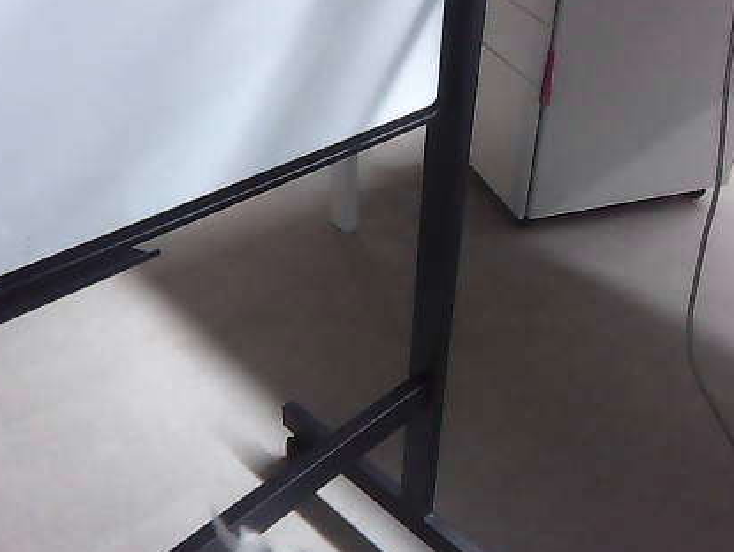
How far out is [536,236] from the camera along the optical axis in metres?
1.795

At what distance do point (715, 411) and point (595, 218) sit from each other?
61.5 centimetres

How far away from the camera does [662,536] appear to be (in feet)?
3.820

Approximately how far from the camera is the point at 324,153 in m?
0.634

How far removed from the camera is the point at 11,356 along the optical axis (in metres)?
1.490

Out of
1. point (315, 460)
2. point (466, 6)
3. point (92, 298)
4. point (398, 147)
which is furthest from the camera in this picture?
point (398, 147)

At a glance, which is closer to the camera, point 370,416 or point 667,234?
point 370,416

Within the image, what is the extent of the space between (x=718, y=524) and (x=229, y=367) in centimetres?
83.9

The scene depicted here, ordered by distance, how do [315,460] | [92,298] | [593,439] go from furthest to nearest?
[92,298] → [593,439] → [315,460]

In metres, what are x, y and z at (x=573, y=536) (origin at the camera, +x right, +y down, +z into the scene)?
(0.295, 0.373, 1.161)

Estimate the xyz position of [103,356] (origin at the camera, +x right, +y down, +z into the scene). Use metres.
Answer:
(-0.490, 0.150, 1.492)

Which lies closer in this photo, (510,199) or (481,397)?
(481,397)

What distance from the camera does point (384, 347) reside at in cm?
152.6

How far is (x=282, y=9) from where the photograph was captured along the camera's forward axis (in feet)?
1.778

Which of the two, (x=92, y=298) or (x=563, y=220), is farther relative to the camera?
(x=563, y=220)

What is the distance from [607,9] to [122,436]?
3.755ft

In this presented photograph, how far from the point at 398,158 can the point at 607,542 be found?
4.094ft

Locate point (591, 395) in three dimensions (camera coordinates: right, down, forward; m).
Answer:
(0.387, 0.206, 1.394)

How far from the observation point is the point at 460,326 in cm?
153.9

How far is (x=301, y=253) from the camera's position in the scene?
1777 millimetres

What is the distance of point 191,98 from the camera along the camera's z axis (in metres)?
0.520

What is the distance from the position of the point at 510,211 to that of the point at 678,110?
1.364 ft

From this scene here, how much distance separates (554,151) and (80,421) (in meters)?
1.044
